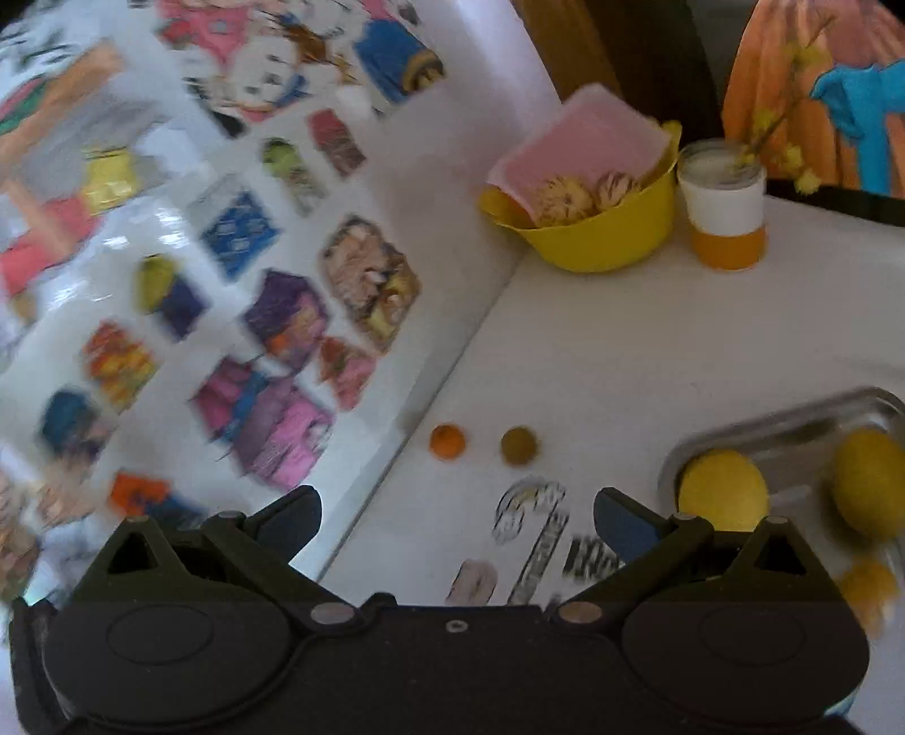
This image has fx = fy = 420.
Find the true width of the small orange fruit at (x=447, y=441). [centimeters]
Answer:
3.1 cm
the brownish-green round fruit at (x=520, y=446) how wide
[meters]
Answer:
0.029 m
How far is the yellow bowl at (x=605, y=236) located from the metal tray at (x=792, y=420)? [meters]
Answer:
0.214 m
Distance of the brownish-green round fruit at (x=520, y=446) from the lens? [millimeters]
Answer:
306 mm
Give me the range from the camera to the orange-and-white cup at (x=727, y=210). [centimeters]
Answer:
27.6 cm
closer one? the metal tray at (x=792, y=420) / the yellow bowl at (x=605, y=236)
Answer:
The metal tray
